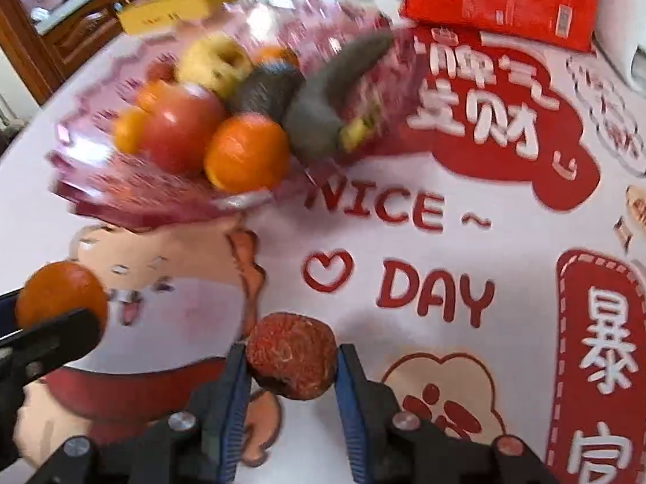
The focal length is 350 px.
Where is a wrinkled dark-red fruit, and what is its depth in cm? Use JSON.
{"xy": [289, 347], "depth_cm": 10.7}
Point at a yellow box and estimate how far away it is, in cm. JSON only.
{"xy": [192, 0], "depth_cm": 40.8}
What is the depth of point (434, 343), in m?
0.177
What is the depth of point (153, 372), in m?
0.191
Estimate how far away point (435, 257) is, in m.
0.201
